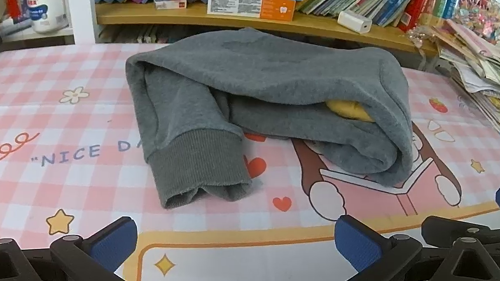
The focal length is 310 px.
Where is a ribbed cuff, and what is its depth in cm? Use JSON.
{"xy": [202, 158], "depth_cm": 24.7}
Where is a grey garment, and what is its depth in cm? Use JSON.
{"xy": [209, 87], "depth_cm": 29.7}
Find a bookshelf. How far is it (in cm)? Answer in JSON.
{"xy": [108, 13], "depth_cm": 45.9}
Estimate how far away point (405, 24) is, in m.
0.558
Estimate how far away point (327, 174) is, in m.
0.293
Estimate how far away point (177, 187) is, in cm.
23.4
